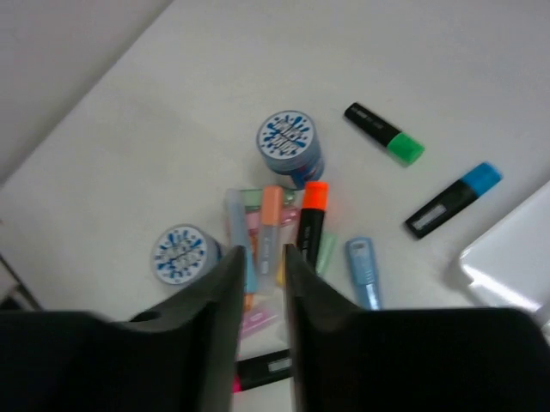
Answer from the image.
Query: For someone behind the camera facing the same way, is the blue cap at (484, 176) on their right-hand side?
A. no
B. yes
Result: B
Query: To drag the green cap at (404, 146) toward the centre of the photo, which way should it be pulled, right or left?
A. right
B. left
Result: B
